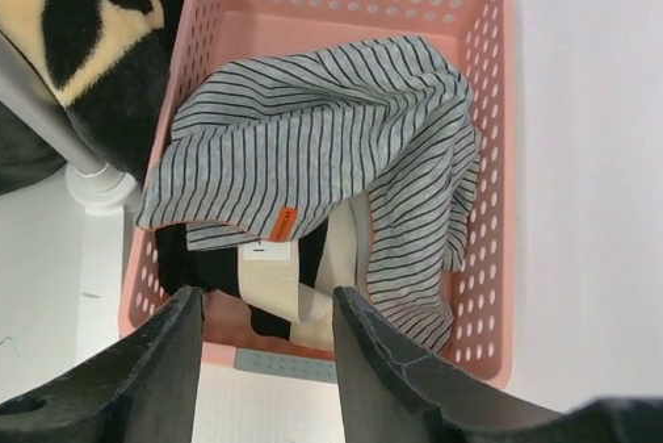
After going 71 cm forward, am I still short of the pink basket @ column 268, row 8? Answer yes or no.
No

